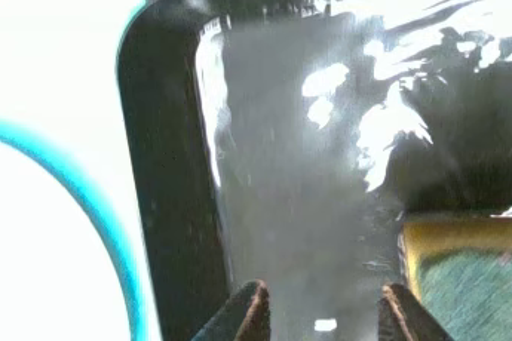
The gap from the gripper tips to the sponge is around 7.7 cm.
